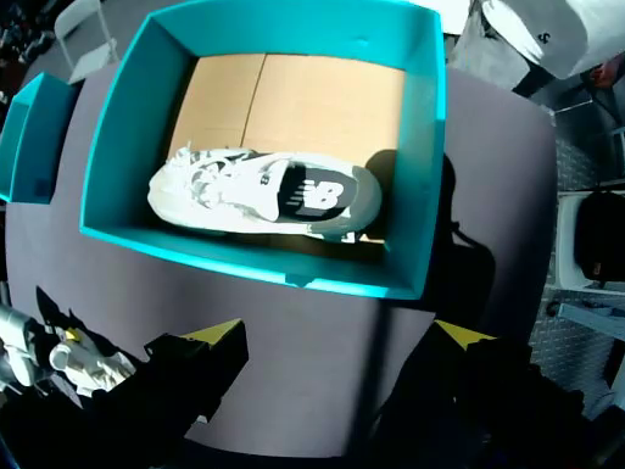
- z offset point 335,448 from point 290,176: 3 inches
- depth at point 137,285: 14 inches
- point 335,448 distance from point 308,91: 23 inches
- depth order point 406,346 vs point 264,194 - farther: point 406,346
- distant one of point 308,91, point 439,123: point 308,91
